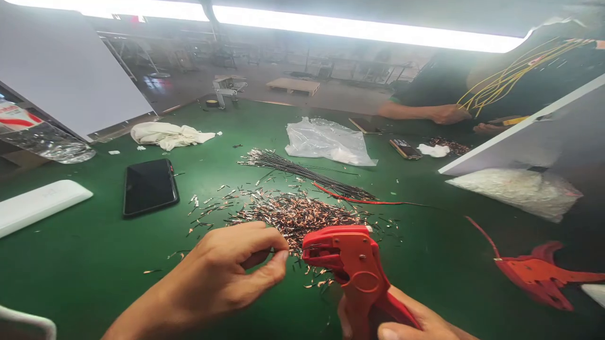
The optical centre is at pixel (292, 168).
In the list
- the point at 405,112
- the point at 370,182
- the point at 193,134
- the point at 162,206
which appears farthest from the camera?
the point at 405,112

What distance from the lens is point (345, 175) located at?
38.7 cm

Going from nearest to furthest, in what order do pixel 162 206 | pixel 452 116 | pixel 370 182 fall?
pixel 162 206 < pixel 370 182 < pixel 452 116

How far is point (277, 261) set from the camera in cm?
12.8

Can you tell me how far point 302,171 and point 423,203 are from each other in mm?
289

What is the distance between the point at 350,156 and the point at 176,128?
0.491 meters

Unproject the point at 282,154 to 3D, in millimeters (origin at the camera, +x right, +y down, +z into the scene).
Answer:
(-28, -55, 432)

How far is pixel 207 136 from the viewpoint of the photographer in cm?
46.1

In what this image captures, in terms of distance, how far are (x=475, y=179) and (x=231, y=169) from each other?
1.960 ft

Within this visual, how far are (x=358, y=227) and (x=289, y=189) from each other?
201 mm

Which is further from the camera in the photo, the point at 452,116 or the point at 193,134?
the point at 452,116

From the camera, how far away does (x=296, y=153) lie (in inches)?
16.49

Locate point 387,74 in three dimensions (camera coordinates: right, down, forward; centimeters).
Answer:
(329.3, -434.6, 516.2)

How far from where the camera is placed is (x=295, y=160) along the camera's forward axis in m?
0.415

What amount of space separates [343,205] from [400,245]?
0.122m

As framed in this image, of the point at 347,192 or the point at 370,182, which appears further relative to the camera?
the point at 370,182

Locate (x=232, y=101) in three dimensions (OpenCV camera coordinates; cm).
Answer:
(-29.2, -44.5, 73.8)

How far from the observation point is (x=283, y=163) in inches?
15.61

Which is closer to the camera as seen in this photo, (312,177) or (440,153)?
(312,177)

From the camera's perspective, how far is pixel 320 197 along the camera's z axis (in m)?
0.325

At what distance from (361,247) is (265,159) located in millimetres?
324

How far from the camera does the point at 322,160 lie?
0.427 metres

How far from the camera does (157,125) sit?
0.384 m
